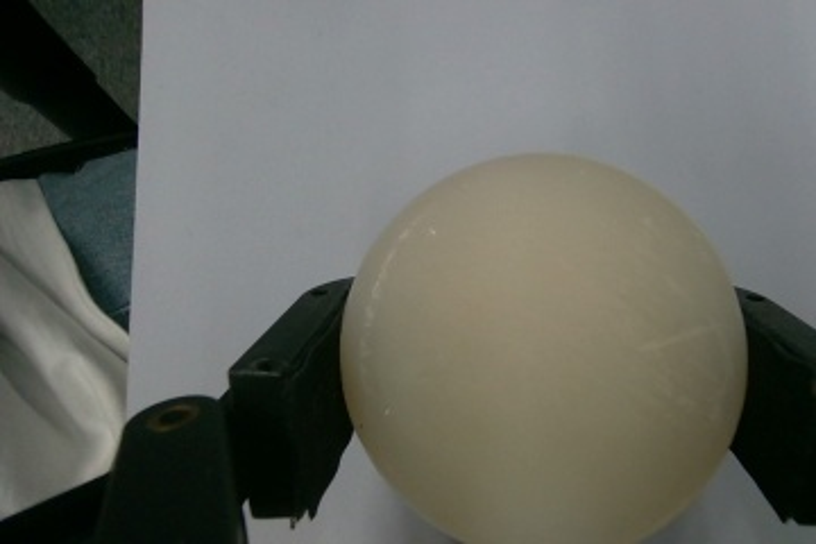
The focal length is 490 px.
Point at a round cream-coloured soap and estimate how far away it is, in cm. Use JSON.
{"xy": [545, 350], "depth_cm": 6.2}
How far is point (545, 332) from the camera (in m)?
0.06
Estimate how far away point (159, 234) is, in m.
0.12
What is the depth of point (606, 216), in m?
0.07
